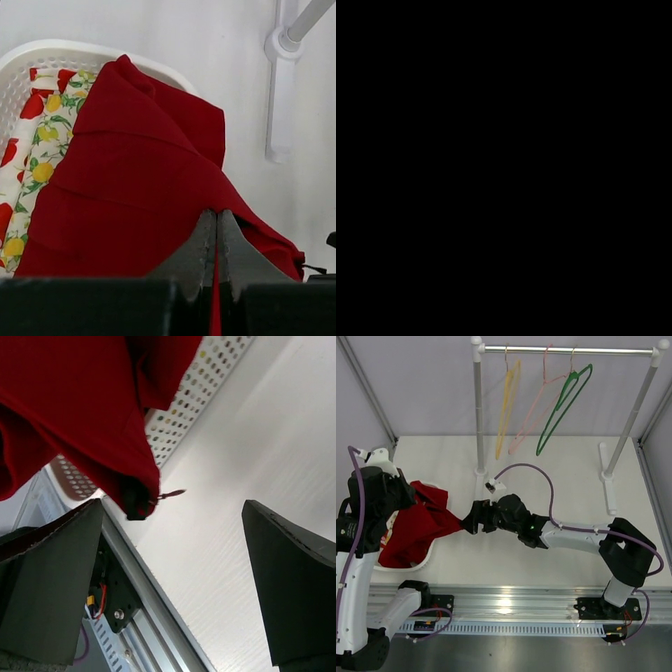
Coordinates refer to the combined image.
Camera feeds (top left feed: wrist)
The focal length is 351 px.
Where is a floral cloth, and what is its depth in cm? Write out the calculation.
Pixel: (42, 147)
Endpoints: (3, 262), (77, 72)
Size in pixels = sqrt((77 - 3)^2 + (262 - 72)^2) = 204 px
Physical size: about 24.2 cm
Distance = focal length * physical size / size in pixels = 351 * 24.2 / 204 = 41.6 cm
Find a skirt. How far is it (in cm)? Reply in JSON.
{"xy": [138, 171], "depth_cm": 29.0}
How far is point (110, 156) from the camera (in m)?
0.309
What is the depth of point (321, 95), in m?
0.553
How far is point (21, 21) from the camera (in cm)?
49.5
